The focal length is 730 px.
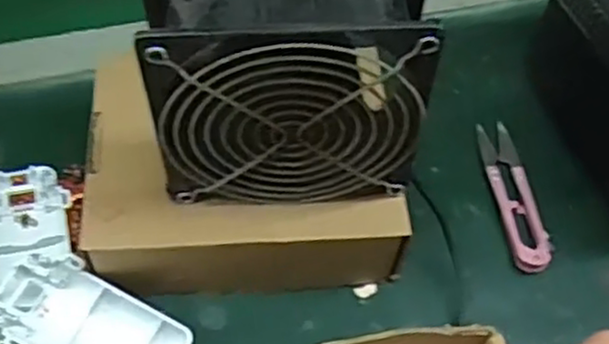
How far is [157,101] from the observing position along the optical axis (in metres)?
0.302

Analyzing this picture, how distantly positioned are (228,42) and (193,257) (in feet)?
0.486

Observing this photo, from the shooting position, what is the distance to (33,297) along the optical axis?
36.9 centimetres

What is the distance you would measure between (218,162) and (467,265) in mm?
161

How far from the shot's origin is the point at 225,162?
33.7 centimetres

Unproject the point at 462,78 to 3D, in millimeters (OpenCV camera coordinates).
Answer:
(107, -63, 498)

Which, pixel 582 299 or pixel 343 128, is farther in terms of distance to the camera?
pixel 582 299

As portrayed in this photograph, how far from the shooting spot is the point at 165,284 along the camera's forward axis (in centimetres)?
39.1

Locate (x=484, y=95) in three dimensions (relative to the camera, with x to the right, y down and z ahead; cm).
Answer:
(12.0, -5.1, 49.0)

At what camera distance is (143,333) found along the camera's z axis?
36.6cm

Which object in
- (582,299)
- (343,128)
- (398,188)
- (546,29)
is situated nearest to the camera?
(343,128)

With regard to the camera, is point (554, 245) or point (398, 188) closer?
point (398, 188)

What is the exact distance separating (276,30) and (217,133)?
2.49 inches

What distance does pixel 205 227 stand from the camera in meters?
0.376

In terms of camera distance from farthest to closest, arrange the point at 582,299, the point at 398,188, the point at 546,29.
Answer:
1. the point at 546,29
2. the point at 582,299
3. the point at 398,188

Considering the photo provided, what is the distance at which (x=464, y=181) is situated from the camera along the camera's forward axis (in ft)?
1.466

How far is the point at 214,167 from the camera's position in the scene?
13.34 inches

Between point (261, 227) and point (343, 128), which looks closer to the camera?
point (343, 128)

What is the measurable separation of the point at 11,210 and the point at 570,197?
32.5 centimetres

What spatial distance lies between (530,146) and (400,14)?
0.649ft

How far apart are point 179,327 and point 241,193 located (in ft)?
0.246

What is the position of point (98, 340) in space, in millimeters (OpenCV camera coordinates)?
(-102, 84, 361)

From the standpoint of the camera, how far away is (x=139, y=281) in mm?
386
